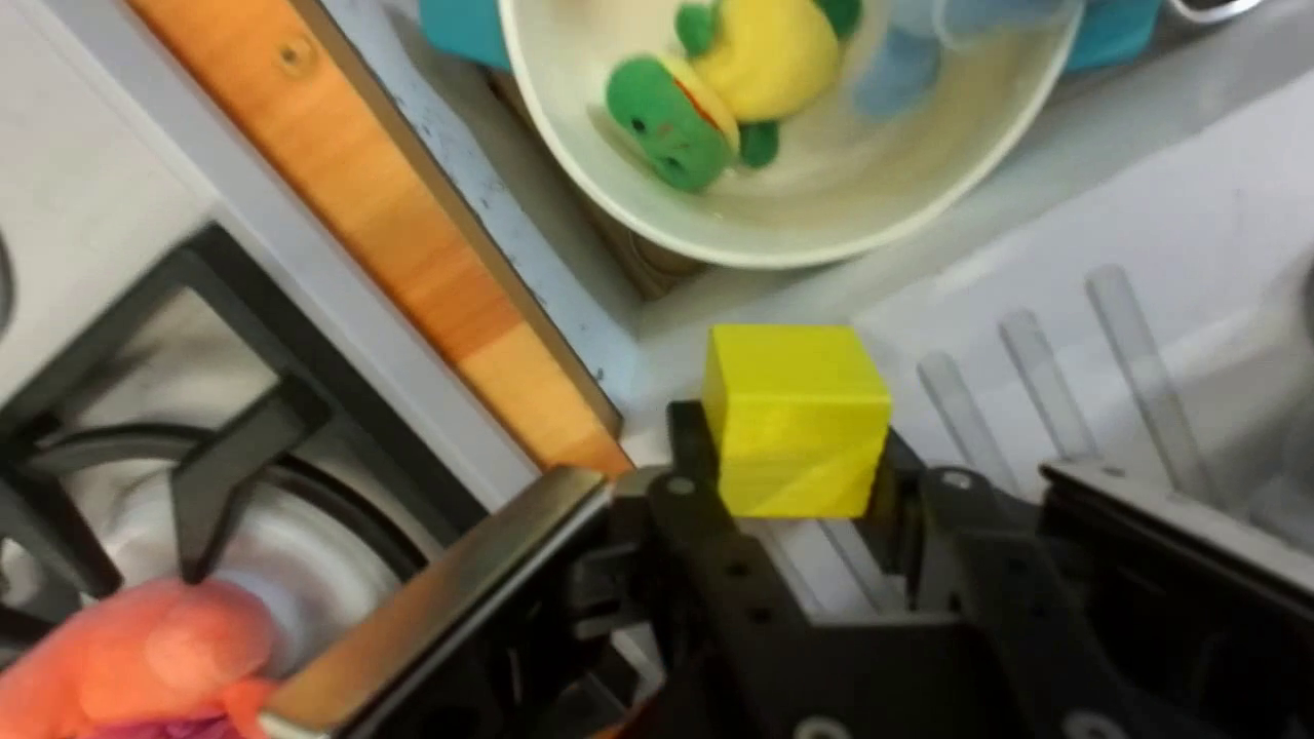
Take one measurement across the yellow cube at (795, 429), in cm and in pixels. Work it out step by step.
Actual span ≈ 3.9 cm
Edge pixels: (795, 518), (797, 324)
Span in pixels = √((797 − 795)² + (518 − 324)²) = 194 px
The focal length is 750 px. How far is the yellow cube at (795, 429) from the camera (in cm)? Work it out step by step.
Depth = focal length × actual span ÷ span in pixels = 750 × 3.9 ÷ 194 = 15.1 cm
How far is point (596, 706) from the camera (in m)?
0.175
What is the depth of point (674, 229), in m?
0.186
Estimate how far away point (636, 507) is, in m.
0.129
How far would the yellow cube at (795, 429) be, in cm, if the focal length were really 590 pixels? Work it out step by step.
Depth = focal length × actual span ÷ span in pixels = 590 × 3.9 ÷ 194 = 11.9 cm
